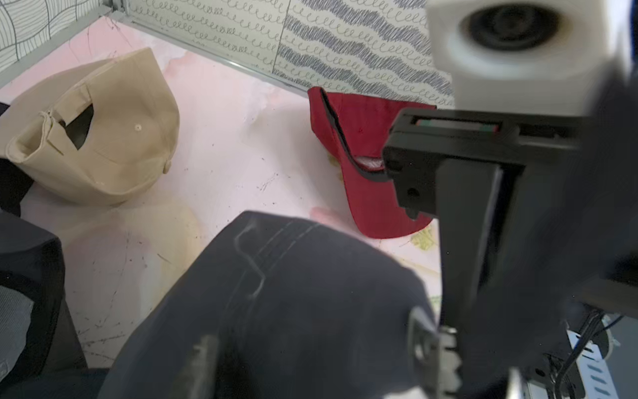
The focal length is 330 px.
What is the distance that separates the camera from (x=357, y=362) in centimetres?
8.6

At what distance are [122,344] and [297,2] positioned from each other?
536 mm

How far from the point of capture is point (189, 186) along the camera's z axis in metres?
0.41

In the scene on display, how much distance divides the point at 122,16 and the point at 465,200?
70.1cm

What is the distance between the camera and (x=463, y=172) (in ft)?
0.43

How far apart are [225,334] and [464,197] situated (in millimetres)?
91

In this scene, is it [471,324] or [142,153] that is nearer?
[471,324]

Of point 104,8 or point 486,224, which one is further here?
point 104,8

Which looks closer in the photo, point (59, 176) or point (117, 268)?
point (59, 176)

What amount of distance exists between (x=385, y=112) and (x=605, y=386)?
41.0cm

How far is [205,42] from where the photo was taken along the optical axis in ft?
2.10

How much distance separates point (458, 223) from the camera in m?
0.12

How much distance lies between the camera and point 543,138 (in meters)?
0.13

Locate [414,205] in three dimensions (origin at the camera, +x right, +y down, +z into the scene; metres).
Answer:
(0.046, 0.002, 0.176)

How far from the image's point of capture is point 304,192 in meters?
0.47

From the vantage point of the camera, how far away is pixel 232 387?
0.307 feet

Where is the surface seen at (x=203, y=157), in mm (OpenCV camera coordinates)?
(-161, -54, 439)

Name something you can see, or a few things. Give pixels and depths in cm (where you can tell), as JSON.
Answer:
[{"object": "beige cap", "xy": [102, 132], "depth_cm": 36.5}, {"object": "buckle", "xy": [422, 343]}]
